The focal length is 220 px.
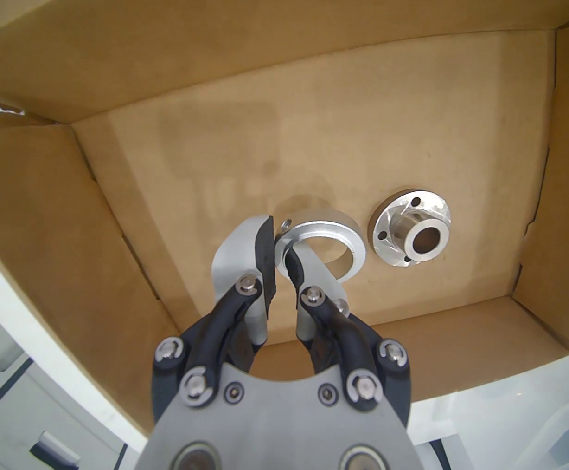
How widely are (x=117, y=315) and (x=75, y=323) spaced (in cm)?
2.4

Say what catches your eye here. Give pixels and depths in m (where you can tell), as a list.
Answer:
- flanged hub (390, 231): 0.149 m
- metal collar ring (325, 225)

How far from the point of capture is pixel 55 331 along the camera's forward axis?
0.098 meters

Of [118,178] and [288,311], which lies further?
[288,311]

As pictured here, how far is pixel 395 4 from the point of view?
0.084 metres

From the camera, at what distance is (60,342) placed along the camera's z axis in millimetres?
100

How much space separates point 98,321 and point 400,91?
0.216m

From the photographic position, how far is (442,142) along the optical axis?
5.35 inches

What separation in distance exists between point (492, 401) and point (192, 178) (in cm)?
28.7

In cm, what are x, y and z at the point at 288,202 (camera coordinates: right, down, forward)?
(0.2, -2.1, 14.5)

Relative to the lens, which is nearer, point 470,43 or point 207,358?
point 207,358

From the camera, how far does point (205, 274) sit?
0.162 meters

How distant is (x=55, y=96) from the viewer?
92 mm

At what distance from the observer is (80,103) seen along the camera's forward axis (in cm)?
10.3

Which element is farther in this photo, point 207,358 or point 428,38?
point 428,38

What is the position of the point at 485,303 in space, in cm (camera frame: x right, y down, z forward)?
(17.9, 6.0, 18.9)

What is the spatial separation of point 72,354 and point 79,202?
0.081 metres

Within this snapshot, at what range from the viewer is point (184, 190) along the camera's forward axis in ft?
0.450
